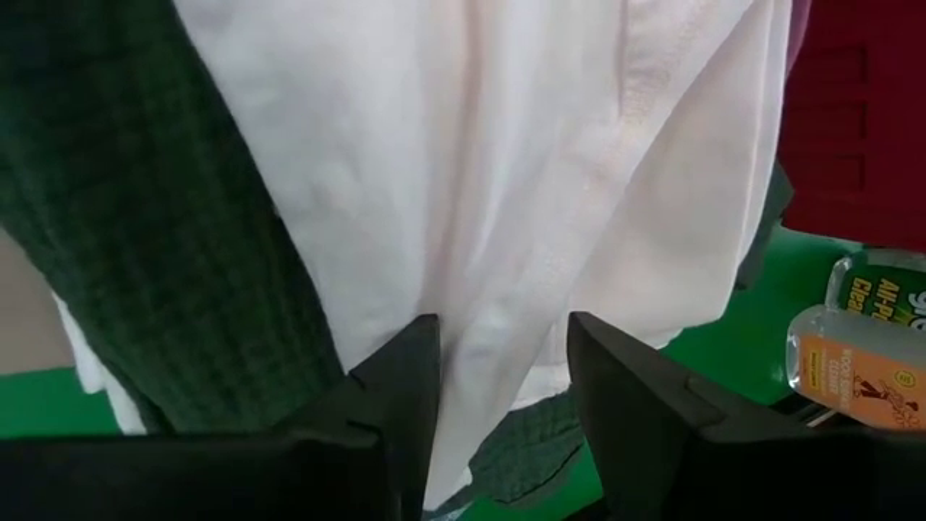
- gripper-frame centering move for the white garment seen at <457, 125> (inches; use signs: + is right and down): -0.4, -1.8
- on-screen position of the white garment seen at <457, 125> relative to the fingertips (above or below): above
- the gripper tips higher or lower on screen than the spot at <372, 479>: higher
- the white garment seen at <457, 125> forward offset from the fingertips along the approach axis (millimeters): 20
